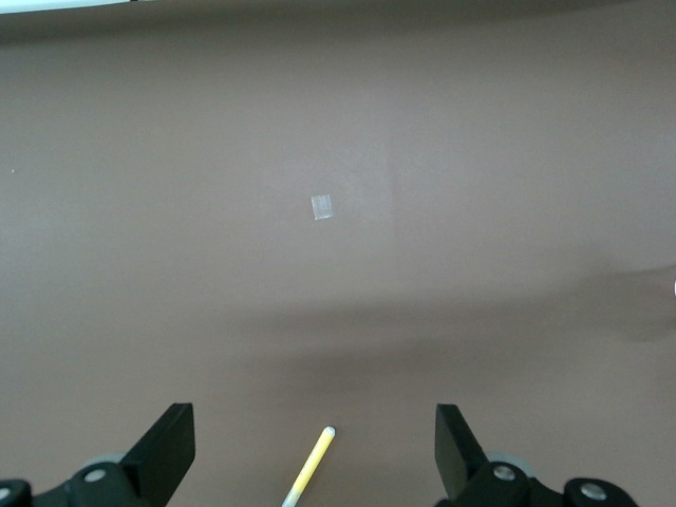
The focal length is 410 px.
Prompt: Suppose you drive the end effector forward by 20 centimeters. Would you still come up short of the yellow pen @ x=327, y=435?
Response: Yes

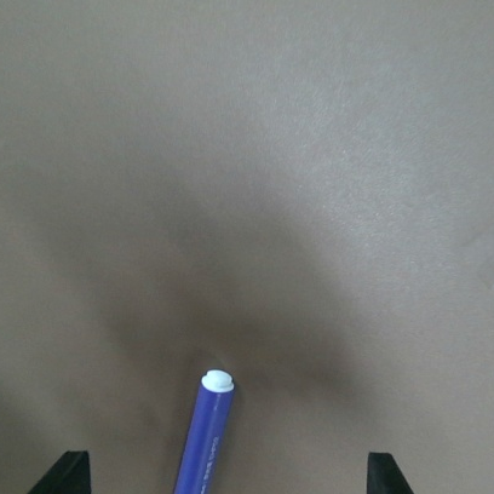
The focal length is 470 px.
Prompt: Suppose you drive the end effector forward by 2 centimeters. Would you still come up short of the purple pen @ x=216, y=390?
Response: Yes

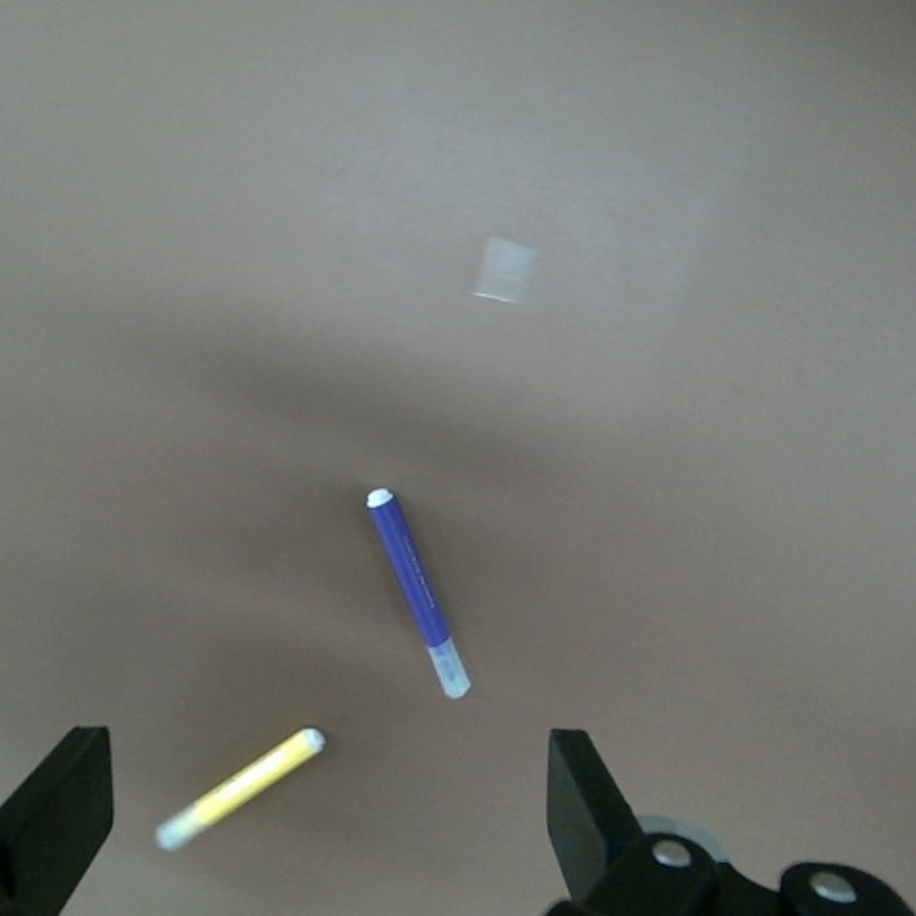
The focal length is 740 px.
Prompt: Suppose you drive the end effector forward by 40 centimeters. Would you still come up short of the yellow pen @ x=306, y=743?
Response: No

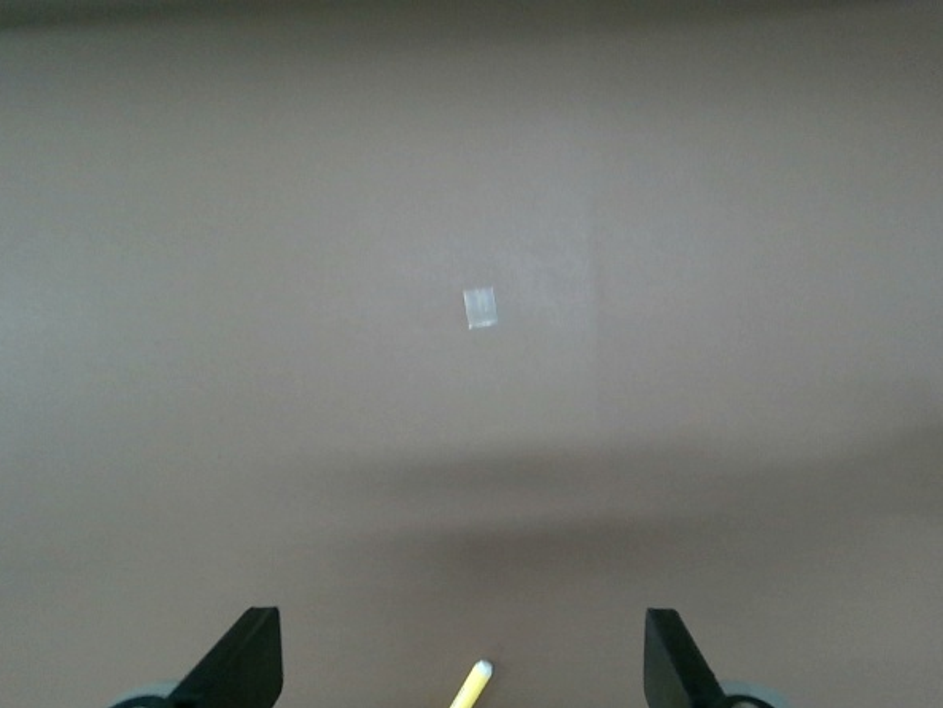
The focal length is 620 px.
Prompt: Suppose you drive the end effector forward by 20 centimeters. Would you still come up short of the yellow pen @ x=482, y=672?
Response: Yes

